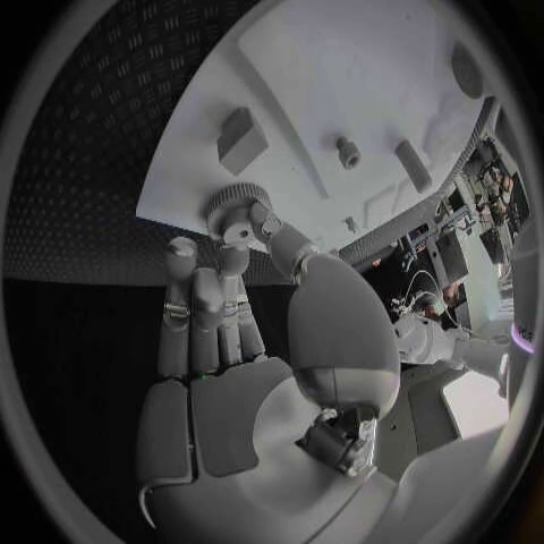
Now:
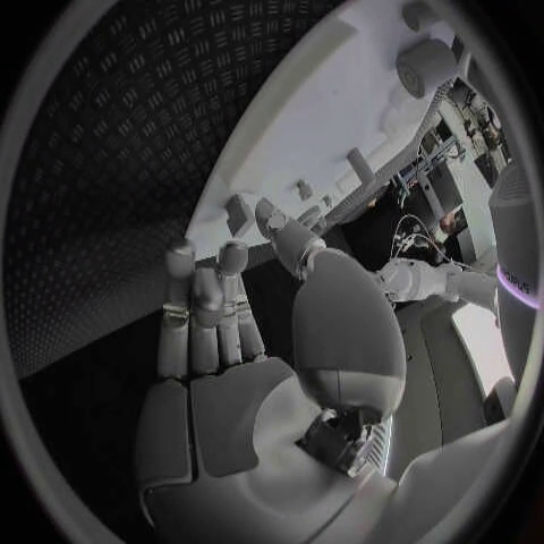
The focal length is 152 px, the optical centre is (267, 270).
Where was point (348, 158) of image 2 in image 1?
[397, 152]
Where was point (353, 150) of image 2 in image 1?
[404, 143]
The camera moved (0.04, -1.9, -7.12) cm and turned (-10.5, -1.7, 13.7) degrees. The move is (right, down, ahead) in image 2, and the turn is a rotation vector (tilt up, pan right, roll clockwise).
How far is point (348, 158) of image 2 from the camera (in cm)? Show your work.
Same point in image 1: (397, 152)
Lens distortion: too large to triangulate
Depth ≈ 13.5 cm
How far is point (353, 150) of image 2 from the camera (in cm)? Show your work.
Same point in image 1: (404, 143)
Lens distortion: too large to triangulate
Depth ≈ 12.7 cm
